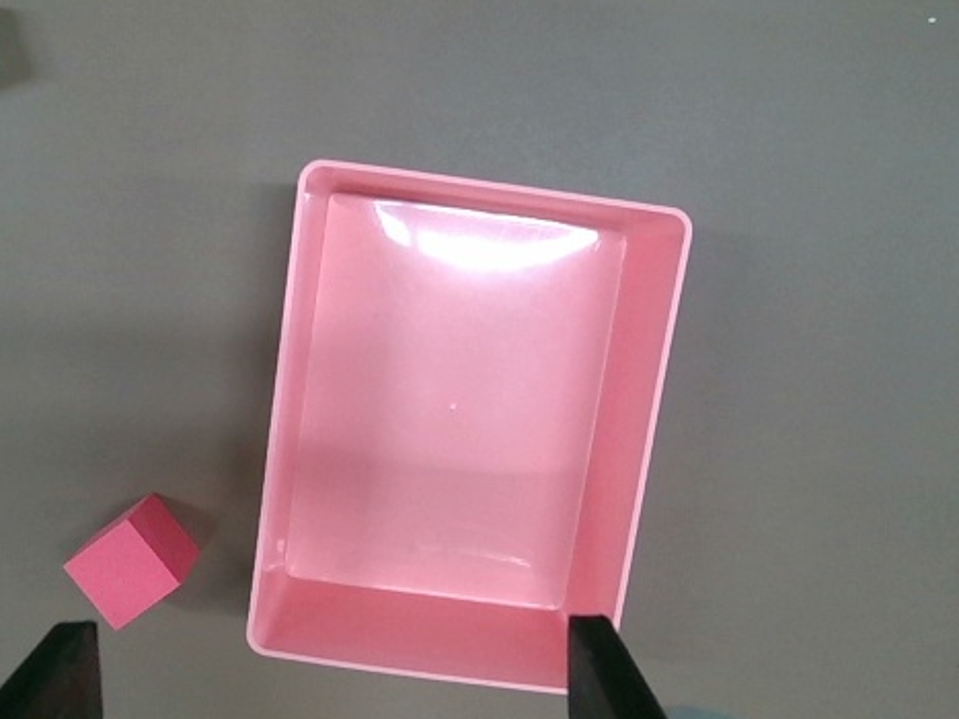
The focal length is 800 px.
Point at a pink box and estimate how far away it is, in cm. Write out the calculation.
Location: (138, 559)
Opposite edges: (89, 597), (180, 527)
Size in pixels = √((180 - 89)² + (597 - 527)²) = 115 px
Real size ≈ 7.9 cm
Depth = focal length · real size / size in pixels = 800 · 7.9 / 115 = 55.0 cm
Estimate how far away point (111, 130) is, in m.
0.57
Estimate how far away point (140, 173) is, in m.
0.58
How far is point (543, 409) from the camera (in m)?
0.59
